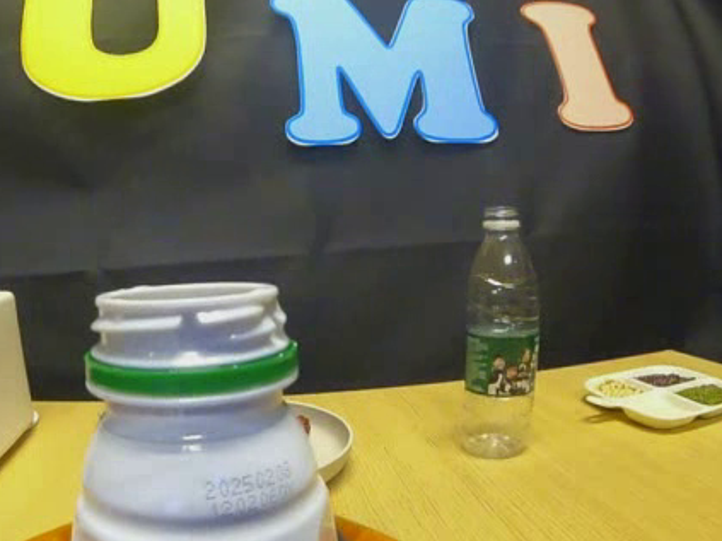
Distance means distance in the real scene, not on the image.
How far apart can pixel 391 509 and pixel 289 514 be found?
0.300 metres

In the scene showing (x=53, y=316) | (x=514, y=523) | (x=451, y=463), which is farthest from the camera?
(x=53, y=316)

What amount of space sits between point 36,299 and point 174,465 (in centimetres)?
71.4

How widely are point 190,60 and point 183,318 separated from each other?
76.7cm

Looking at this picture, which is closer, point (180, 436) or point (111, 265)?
point (180, 436)

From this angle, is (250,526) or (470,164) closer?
(250,526)

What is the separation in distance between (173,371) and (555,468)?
42.0cm

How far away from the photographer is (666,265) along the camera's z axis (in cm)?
95.7

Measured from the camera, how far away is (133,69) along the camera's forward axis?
2.318 feet

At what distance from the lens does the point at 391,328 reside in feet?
2.654

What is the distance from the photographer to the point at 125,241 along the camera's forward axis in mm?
706

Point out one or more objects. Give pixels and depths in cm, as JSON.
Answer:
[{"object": "wooden table", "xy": [581, 507], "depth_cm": 34.4}]

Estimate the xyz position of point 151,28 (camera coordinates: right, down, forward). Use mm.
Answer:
(-285, -420, 714)

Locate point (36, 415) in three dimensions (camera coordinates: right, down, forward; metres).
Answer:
(-0.343, 0.180, 0.509)

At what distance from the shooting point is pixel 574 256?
0.898 metres

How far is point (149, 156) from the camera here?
0.715 m

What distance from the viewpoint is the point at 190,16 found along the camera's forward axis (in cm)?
73.0

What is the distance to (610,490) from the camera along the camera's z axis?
365 millimetres
